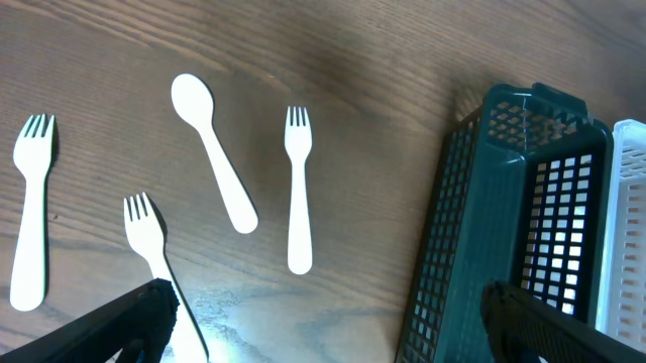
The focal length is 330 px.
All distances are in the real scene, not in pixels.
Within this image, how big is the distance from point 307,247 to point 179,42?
0.23 m

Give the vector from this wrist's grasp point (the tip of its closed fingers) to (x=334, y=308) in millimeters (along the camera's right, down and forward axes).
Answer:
(9, 83, 209)

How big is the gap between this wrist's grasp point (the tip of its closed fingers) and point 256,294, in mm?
217

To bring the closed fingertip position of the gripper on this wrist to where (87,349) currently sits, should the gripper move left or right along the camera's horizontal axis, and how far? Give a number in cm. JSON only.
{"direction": "left", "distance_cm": 4.8}

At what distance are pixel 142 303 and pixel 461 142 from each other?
288 millimetres

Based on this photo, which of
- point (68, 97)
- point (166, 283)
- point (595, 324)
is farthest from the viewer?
point (68, 97)

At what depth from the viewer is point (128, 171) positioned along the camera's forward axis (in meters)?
0.29

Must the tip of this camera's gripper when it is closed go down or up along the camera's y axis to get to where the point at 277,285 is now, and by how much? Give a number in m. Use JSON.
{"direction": "down", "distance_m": 0.060}

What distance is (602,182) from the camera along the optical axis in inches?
10.84

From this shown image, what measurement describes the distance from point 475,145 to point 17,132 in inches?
15.14

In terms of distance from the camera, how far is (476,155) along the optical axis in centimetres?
26.7

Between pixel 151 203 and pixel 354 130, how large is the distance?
0.20 metres

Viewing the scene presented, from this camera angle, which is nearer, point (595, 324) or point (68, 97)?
point (595, 324)

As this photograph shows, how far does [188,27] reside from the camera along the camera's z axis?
0.32 metres

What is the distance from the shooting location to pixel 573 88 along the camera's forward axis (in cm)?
39.4

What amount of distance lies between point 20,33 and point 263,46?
210 millimetres

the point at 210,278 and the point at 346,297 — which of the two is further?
the point at 346,297

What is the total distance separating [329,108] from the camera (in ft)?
1.08

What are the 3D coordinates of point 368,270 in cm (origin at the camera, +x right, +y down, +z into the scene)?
(4.1, 8.5, 31.5)

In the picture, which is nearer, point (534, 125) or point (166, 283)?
point (166, 283)

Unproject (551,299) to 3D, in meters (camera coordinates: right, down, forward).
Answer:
(0.204, 0.106, 0.293)

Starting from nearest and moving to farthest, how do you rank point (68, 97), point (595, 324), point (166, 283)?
1. point (166, 283)
2. point (595, 324)
3. point (68, 97)

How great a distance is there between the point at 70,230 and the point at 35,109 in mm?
110

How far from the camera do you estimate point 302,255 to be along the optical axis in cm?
30.5

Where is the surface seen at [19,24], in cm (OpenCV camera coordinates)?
(-27.0, -13.9, 28.7)

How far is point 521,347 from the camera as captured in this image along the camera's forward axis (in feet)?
0.24

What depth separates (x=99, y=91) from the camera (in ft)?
0.96
